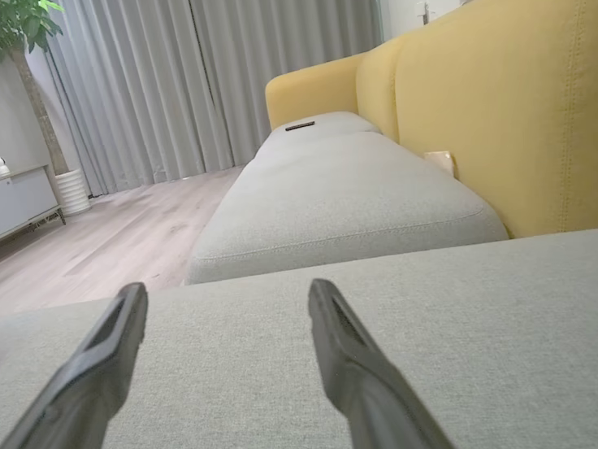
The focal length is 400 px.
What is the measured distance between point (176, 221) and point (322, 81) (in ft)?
4.608

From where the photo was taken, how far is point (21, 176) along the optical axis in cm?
261.6

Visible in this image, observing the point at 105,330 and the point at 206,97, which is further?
the point at 206,97

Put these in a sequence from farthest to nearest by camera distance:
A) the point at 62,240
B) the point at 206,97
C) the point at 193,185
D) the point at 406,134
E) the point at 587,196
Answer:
the point at 206,97 → the point at 193,185 → the point at 62,240 → the point at 406,134 → the point at 587,196

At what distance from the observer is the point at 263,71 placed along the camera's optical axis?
3797mm

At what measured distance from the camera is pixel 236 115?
12.833 feet

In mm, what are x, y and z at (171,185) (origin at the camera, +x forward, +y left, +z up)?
(3690, 1196, 372)

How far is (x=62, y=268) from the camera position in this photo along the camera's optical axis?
1940 mm

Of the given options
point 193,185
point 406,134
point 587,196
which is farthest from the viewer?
point 193,185

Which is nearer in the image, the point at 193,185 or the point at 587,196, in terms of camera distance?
the point at 587,196

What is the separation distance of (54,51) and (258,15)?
203.2 centimetres

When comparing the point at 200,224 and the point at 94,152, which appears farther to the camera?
the point at 94,152

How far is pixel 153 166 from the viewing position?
13.268 feet

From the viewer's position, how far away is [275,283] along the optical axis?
472 millimetres

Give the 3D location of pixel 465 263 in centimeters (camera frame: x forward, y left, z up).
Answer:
(44.6, -16.9, -4.2)

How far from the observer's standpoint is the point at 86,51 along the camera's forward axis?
3.702 meters

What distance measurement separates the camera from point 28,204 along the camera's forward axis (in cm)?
263.2

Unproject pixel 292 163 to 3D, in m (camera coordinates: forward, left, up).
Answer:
(1.201, 0.021, 0.174)

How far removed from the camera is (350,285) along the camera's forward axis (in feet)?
1.413

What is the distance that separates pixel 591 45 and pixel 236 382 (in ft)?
1.943

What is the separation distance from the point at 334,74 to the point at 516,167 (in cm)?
236.7

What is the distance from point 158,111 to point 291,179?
332.3 centimetres

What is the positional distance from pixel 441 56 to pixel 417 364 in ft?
3.089
